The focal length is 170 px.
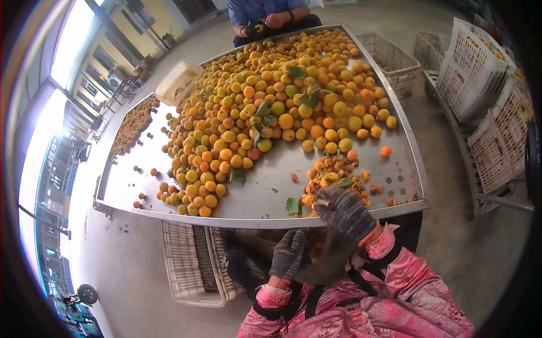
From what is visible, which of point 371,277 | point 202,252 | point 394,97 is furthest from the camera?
point 202,252

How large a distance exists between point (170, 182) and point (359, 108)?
2.640 ft

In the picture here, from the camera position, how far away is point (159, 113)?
1.024 meters

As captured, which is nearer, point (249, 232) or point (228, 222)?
point (228, 222)

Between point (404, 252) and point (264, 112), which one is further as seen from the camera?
point (264, 112)

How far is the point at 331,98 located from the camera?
0.490m

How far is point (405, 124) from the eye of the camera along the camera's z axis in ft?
1.320

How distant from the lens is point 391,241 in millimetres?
238

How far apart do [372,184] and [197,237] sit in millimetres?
988

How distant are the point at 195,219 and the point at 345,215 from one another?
1.478 ft

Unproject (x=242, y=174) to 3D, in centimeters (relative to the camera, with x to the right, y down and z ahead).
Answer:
(-10.9, 4.6, 57.7)

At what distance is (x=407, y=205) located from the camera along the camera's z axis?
0.325 m

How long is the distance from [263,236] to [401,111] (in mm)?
793

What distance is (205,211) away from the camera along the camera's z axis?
0.527 metres

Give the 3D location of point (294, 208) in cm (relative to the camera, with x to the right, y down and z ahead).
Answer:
(5.4, 13.2, 46.4)

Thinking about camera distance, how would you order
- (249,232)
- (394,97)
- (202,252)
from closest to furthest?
(394,97), (249,232), (202,252)

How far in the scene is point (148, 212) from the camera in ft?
1.912

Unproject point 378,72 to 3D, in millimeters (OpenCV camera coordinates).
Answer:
(392, -336, 506)

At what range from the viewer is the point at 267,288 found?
28.7 cm

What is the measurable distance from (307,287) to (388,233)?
1.074ft

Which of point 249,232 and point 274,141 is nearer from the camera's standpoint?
point 274,141

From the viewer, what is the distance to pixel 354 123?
485 millimetres

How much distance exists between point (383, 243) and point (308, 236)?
1.554ft
